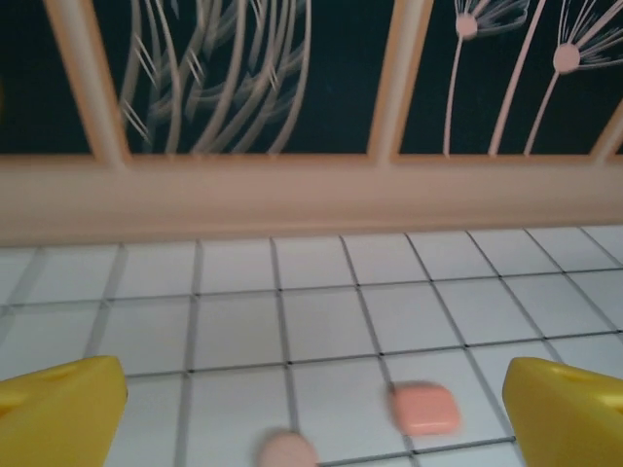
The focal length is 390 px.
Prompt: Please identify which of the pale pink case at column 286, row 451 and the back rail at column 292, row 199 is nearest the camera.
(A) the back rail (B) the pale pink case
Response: B

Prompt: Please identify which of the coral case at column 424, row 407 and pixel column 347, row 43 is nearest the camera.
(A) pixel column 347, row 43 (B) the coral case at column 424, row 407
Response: B

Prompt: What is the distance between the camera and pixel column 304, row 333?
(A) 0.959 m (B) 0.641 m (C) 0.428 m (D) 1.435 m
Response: C

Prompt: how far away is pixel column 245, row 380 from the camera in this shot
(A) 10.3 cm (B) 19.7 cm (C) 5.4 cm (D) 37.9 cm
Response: D

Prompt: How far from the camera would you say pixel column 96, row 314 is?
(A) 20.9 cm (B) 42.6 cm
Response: B

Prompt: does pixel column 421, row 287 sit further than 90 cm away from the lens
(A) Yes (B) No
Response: B

